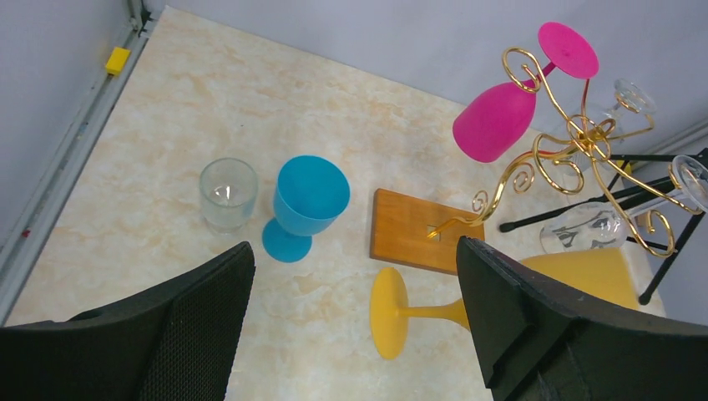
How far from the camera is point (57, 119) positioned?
1.681 feet

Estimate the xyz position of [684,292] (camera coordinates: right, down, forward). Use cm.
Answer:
(72.2, 20.5, 79.4)

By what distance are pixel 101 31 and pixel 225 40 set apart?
0.628ft

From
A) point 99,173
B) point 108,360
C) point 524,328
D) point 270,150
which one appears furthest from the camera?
point 270,150

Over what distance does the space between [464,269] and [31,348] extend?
0.125 m

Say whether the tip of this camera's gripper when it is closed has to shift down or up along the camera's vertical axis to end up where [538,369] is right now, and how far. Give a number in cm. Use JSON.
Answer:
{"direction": "down", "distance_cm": 2.0}

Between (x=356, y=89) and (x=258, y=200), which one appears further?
(x=356, y=89)

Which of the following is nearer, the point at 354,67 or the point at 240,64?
the point at 240,64

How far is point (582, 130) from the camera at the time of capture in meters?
0.363

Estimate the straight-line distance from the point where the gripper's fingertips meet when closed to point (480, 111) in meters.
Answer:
0.368

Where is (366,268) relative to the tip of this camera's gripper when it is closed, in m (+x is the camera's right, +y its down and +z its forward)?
(0.011, 0.087, 0.416)

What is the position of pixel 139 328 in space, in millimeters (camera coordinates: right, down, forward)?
(-43, 25, 69)

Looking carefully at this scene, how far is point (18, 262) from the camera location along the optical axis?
0.441 metres

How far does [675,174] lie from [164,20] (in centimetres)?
77.4

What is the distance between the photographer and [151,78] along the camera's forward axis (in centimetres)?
57.4

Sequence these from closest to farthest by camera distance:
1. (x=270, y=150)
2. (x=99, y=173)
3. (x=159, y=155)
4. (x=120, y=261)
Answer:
(x=120, y=261)
(x=99, y=173)
(x=159, y=155)
(x=270, y=150)

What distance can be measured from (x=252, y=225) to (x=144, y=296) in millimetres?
454

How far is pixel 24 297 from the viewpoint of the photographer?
15.85 inches

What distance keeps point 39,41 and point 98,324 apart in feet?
1.828

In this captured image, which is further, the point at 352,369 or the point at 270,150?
the point at 270,150

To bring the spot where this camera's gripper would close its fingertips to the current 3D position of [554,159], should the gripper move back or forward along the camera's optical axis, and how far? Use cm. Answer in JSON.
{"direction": "forward", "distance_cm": 25.0}

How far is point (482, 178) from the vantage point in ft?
2.435

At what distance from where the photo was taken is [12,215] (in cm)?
46.2

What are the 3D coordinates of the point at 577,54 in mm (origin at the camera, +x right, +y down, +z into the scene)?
(229, -153, 376)

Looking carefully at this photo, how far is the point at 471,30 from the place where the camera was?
2.180 ft

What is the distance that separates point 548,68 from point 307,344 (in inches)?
17.67

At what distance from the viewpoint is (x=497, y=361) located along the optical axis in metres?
0.107
